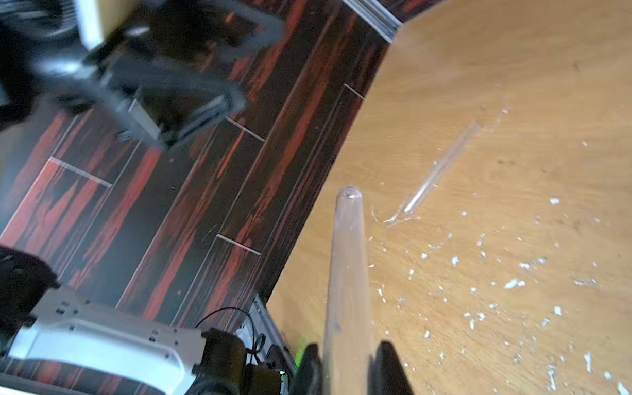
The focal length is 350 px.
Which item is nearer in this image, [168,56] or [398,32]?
[168,56]

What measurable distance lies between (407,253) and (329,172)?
1.287 feet

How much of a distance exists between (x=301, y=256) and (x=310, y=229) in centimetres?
5.8

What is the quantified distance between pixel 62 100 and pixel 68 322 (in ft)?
0.854

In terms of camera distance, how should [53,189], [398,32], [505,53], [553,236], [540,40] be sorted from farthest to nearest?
[398,32] > [53,189] > [505,53] > [540,40] > [553,236]

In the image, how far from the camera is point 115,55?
235 mm

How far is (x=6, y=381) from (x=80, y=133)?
0.458 m

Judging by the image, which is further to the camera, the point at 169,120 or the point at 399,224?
the point at 399,224

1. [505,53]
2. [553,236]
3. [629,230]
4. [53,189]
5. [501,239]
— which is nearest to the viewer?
[629,230]

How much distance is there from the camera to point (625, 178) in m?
0.254

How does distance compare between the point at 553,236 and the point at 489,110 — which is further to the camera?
the point at 489,110

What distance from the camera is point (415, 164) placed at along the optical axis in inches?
20.39

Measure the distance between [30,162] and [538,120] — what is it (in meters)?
0.872

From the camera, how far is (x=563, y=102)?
0.330 metres

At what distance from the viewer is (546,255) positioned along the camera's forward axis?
0.947 feet

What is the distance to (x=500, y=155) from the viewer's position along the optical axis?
1.237 ft

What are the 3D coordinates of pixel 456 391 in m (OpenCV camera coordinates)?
(0.128, 0.160, 0.316)

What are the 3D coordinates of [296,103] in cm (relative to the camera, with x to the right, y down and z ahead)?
(-4.4, -22.2, 85.1)

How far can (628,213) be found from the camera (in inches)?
9.61

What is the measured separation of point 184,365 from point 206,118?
1.133ft

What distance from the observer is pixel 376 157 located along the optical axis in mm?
641

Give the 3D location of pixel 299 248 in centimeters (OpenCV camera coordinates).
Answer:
(-3.1, 10.1, 77.4)

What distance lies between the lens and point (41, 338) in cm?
41.4
